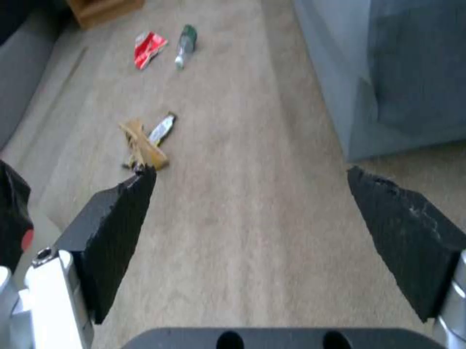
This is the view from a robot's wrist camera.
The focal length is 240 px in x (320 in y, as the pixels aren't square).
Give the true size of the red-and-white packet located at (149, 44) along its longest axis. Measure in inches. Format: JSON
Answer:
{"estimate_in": 5.7}
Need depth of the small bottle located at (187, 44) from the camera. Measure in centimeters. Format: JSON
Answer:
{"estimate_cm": 92.5}
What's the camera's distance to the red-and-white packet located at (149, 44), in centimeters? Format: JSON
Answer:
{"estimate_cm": 104.8}
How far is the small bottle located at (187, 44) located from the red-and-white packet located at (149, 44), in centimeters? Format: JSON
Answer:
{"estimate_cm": 23.3}
